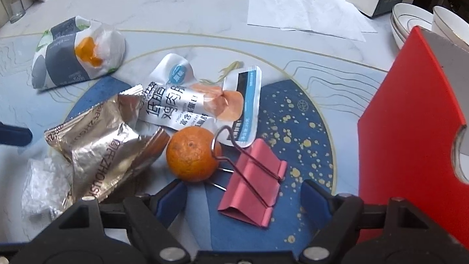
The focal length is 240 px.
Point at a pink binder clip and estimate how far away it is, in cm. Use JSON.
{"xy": [253, 187], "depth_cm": 14.5}
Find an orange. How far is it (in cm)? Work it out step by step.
Position in the image: (191, 160)
Edges: (186, 127), (196, 181)
Apparent span = √((196 - 186)² + (181 - 127)²) = 55 px
True span ≈ 3.6 cm
Distance from the camera = focal length × true span / apparent span = 240 × 3.6 / 55 = 15.7 cm
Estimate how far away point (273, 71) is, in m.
0.241
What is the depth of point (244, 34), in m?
0.278
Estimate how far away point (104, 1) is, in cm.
33.8
